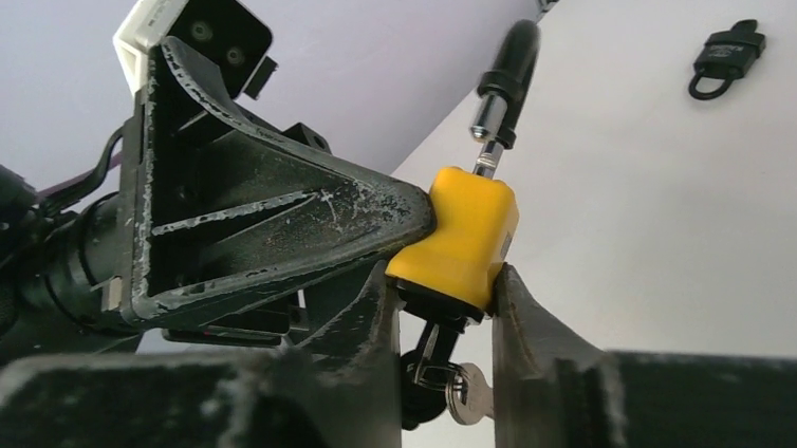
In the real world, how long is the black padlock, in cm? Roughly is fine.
about 11 centimetres
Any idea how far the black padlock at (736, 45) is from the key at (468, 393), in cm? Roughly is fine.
about 52 centimetres
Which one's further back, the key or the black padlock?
the black padlock
